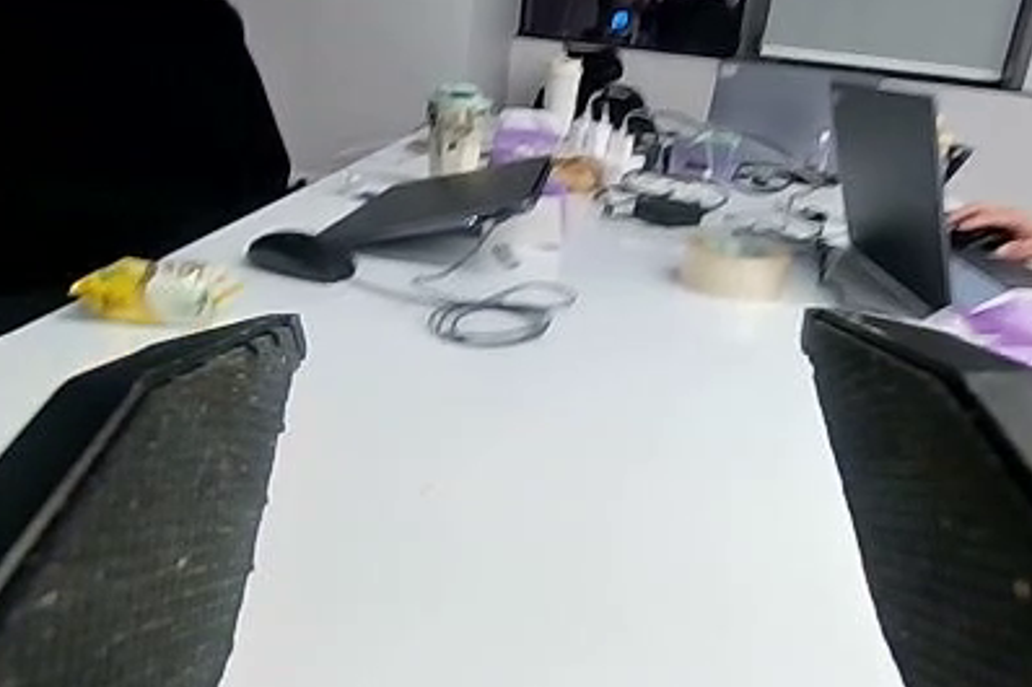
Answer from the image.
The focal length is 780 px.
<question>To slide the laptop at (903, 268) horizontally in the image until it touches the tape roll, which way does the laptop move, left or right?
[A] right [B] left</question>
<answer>[B] left</answer>
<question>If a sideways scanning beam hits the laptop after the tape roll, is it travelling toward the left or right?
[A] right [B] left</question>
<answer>[A] right</answer>
